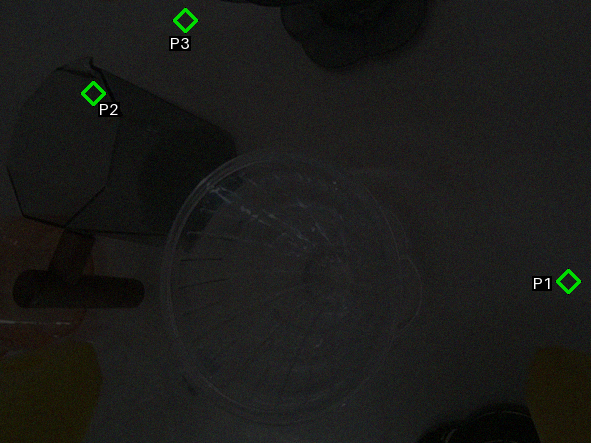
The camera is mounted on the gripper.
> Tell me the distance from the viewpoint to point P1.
7.6 in.
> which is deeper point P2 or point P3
Point P3.
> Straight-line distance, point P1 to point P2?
9.4 in.
